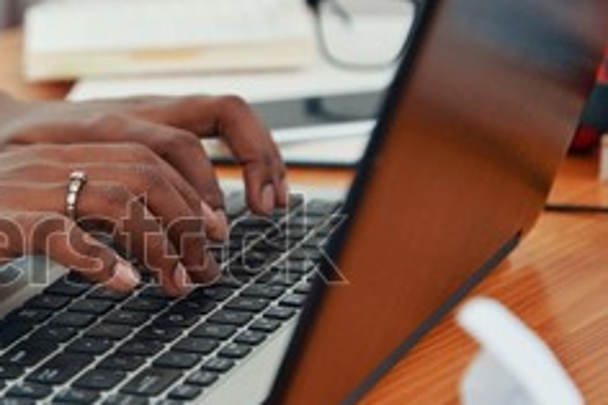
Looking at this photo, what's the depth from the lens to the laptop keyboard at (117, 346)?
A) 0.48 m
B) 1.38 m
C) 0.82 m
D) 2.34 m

B) 1.38 m

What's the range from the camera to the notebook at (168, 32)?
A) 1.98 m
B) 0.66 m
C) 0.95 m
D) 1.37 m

A) 1.98 m

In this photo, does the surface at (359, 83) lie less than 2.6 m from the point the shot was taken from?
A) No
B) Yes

B) Yes

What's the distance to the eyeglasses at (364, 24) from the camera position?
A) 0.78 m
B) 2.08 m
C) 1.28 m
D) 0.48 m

B) 2.08 m

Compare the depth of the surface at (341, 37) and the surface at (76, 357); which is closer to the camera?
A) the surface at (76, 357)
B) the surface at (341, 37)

A) the surface at (76, 357)

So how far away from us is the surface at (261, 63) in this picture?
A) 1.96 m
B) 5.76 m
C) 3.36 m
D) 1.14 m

A) 1.96 m

